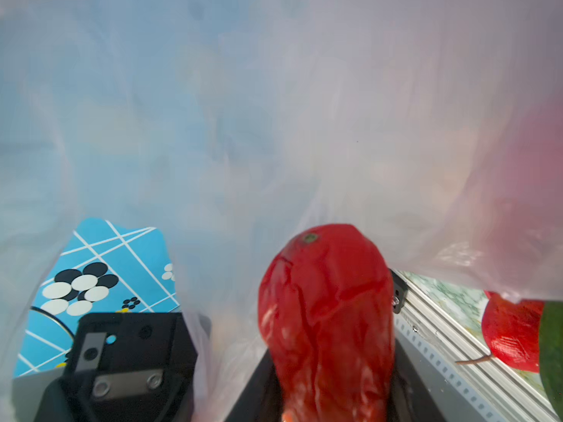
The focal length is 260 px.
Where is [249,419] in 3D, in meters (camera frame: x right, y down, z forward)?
(-0.007, 0.047, 0.064)

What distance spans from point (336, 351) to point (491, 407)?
36.3 centimetres

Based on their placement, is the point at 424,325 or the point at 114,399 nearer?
the point at 114,399

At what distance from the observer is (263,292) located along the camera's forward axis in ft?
0.283

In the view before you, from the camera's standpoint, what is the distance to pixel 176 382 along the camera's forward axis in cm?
14.9

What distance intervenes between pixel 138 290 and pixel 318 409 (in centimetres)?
63.0

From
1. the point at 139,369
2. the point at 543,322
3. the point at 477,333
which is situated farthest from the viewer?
the point at 477,333

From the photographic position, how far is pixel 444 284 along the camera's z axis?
0.260 meters

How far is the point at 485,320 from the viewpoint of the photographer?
0.155 m

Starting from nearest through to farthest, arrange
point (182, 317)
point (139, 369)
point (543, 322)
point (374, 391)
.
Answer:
point (374, 391)
point (543, 322)
point (139, 369)
point (182, 317)

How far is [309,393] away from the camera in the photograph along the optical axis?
2.72 inches

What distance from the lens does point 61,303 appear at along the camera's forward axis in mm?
559

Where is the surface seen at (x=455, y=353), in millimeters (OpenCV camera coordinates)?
(218, 168, 291)

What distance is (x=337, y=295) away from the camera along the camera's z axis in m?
0.072

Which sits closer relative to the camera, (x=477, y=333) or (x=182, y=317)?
(x=182, y=317)

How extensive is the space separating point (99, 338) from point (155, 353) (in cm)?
3.0

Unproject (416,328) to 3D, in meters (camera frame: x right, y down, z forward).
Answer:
(0.192, 0.157, 0.340)

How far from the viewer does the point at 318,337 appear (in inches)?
2.76

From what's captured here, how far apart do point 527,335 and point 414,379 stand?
0.126m

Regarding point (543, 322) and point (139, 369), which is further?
point (139, 369)

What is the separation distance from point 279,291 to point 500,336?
6.24 inches

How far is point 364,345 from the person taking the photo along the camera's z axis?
0.225ft

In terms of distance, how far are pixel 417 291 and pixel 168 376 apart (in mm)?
285
